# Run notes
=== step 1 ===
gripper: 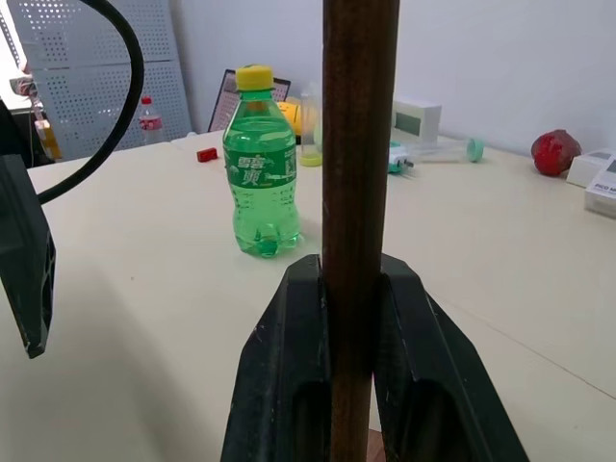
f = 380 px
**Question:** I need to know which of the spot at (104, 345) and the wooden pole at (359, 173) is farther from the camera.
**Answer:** the spot at (104, 345)

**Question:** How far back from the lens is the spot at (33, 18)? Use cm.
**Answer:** 125.6 centimetres

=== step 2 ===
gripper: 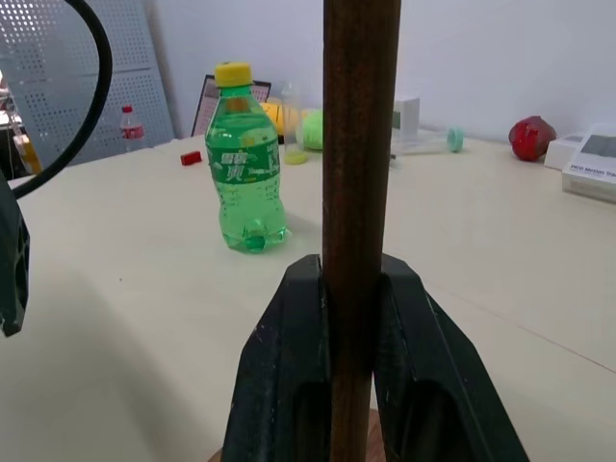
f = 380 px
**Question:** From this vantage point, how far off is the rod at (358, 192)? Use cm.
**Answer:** 7.1 centimetres

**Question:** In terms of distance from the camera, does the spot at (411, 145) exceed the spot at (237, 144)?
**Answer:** yes

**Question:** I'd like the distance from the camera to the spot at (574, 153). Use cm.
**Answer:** 44.4 centimetres

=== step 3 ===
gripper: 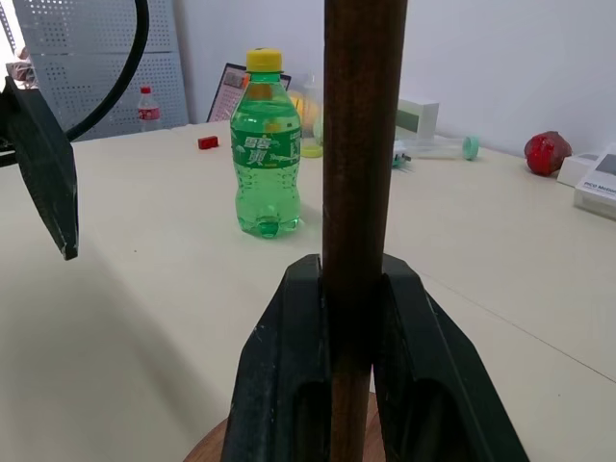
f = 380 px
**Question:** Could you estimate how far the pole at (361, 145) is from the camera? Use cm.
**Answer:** 6.6 centimetres

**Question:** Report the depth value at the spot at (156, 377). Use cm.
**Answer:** 22.2 centimetres

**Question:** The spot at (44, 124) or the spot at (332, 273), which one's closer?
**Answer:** the spot at (332, 273)

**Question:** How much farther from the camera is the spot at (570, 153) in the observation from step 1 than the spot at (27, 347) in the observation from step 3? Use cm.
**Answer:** 26.3 centimetres

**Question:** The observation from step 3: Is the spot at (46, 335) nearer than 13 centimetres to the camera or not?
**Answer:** no

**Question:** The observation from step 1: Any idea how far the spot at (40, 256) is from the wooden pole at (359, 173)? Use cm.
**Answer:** 10.7 centimetres

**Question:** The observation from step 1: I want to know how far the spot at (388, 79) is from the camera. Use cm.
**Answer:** 6.7 centimetres

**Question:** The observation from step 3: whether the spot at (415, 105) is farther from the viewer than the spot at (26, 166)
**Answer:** yes

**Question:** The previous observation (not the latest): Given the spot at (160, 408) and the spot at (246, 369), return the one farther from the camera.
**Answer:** the spot at (160, 408)

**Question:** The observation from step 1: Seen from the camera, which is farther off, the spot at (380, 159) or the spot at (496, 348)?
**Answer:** the spot at (496, 348)

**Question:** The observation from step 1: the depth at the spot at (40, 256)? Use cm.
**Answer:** 12.0 centimetres

